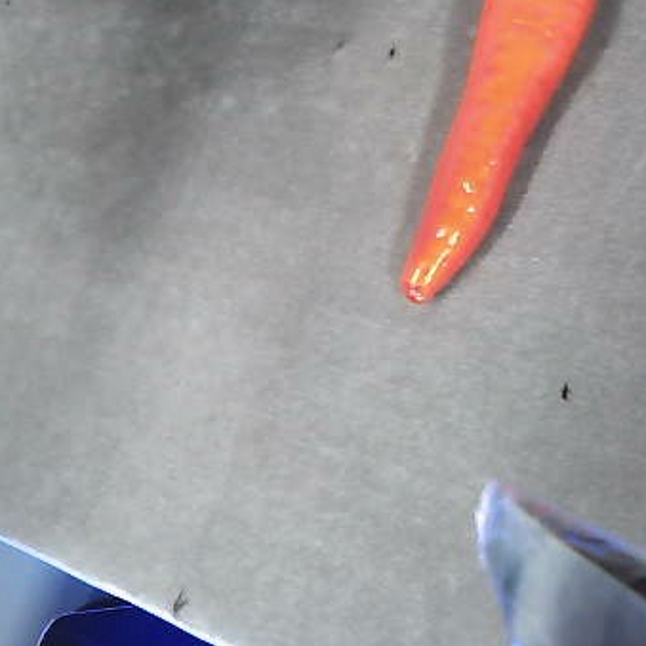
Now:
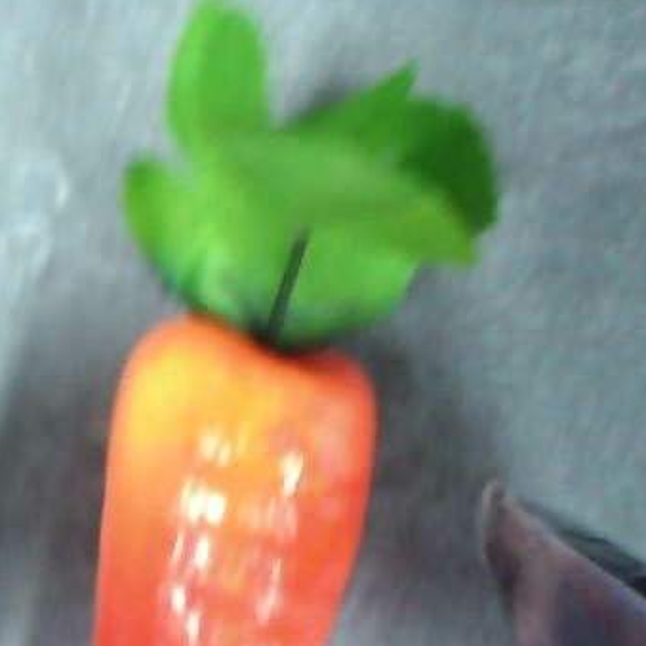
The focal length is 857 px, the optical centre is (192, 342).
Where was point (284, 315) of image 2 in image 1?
out of view
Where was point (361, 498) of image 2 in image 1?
[588, 14]
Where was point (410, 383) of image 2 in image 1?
[621, 9]
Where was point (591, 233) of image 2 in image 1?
out of view
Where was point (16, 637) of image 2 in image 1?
[425, 111]
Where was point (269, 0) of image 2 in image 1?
out of view
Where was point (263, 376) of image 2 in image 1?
out of view
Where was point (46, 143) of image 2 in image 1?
out of view
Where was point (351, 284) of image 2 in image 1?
out of view
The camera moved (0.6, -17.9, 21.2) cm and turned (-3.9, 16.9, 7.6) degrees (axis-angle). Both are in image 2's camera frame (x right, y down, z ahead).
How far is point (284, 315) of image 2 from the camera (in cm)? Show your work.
Match in image 1: out of view, so can't triangulate
Depth ≈ 12.4 cm
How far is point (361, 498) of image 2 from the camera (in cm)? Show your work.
Match in image 1: (588, 14)
Lens distortion: small
Without the rotation = (588, 14) rotated by (3.9, -16.9, -7.6) degrees = (272, -57)
Shift in y = -57 - 498 = -555 px
Pixels from centre = -57 - 342 = -399 px
Depth = (focal length * move down - pixels from centre * move ahead) / shift = (857 * (-17.9) - (-399) * 21.2) / (-555) = (-15340.3 - (-8458.8)) / (-555) = -6881.5 / (-555) = 12.4 cm
